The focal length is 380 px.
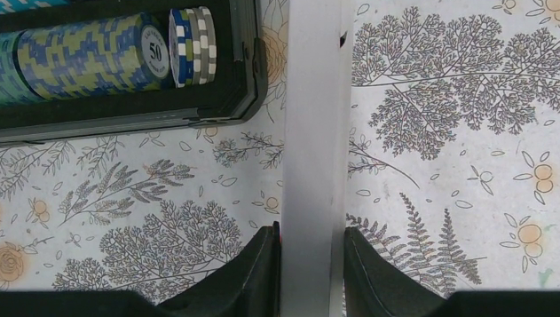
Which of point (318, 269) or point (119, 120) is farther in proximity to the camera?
point (119, 120)

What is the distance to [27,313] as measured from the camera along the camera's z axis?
0.034 m

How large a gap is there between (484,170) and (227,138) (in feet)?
0.527

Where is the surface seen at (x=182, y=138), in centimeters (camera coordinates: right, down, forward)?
(-6.4, -1.3, 26.4)

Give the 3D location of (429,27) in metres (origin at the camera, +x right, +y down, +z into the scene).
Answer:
(0.089, -0.078, 0.223)

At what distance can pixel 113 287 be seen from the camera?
0.909ft

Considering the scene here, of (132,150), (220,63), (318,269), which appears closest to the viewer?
(318,269)

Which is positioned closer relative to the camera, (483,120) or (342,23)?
(342,23)

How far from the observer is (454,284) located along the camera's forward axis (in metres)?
0.217

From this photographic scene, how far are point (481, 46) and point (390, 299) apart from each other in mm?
196

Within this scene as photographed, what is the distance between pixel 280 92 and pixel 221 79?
0.180 ft

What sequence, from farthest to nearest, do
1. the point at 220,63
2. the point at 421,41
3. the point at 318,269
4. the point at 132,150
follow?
the point at 132,150 > the point at 421,41 > the point at 220,63 > the point at 318,269

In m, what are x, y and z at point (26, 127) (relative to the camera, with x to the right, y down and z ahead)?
(-0.143, -0.017, 0.231)

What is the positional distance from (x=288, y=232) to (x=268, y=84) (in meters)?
0.143

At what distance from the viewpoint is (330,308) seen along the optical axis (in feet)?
0.403

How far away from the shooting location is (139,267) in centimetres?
27.2

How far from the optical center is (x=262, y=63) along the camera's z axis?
229 mm

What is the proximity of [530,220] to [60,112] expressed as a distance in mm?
274

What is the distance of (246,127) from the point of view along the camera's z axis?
0.828 feet

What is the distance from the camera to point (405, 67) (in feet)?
0.743

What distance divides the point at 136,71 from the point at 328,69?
0.379ft

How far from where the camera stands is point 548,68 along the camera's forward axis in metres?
0.205

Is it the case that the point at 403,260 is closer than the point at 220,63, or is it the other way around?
the point at 220,63
